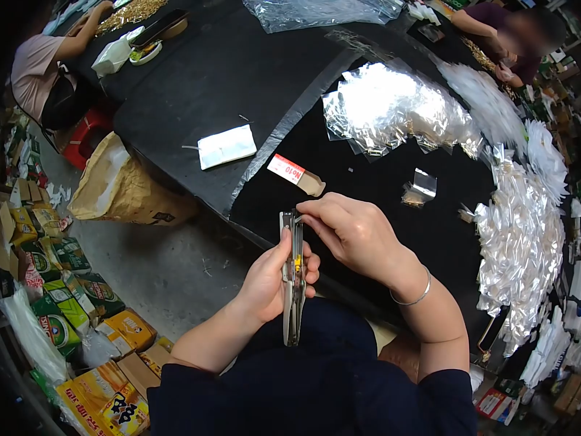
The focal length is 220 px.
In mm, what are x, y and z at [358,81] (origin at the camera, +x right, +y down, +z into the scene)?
(124, -264, 356)

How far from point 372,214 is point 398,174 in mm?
215

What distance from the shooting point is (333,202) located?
0.221 meters

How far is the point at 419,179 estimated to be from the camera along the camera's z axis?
330 millimetres

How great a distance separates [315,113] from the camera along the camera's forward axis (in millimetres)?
360

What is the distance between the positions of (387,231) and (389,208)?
165mm

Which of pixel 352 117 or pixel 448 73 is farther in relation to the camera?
pixel 448 73

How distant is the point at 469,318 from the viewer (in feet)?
1.161

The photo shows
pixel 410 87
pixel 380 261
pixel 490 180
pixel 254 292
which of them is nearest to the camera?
pixel 380 261

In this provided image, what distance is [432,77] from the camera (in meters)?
0.411

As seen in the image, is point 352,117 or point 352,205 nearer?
point 352,205

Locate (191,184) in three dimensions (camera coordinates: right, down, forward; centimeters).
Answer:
(-15.8, -5.4, 32.7)

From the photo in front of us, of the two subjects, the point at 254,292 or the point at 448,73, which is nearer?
the point at 254,292

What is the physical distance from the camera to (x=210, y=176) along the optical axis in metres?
0.334

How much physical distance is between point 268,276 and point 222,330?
9.9 cm

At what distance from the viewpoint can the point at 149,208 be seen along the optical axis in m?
0.657

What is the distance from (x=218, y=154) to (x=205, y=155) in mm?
22

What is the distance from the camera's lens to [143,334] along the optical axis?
0.789 m

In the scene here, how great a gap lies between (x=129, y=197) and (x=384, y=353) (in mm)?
1177

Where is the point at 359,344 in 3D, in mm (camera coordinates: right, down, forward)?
(121, 230, 342)

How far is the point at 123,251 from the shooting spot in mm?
932

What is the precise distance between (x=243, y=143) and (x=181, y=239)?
83.9cm

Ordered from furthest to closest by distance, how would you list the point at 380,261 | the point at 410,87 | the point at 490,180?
the point at 490,180 → the point at 410,87 → the point at 380,261
